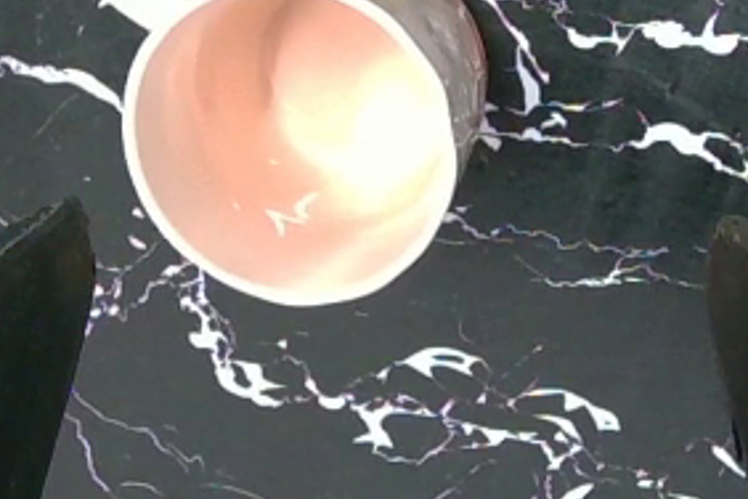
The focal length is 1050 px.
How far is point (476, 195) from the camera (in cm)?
35.1
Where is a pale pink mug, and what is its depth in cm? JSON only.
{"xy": [303, 99], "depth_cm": 35.0}
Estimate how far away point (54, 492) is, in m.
0.422
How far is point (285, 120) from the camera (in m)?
0.349
